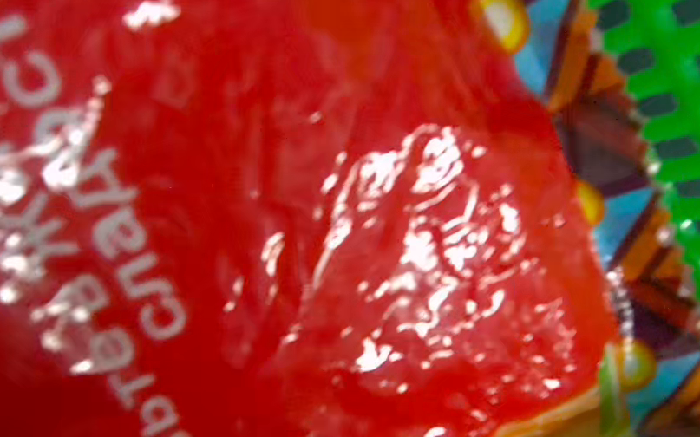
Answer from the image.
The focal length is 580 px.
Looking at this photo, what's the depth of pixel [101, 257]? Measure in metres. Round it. 0.07 meters
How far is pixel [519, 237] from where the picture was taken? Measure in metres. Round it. 0.09 meters
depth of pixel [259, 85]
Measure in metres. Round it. 0.07 meters
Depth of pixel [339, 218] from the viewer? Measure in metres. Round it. 0.08 meters
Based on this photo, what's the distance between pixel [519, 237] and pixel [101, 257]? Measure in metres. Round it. 0.06 meters
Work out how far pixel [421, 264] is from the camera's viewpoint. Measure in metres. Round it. 0.08 meters
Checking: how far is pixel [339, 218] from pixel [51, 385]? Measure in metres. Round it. 0.04 meters
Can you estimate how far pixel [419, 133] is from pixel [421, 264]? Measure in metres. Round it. 0.02 meters
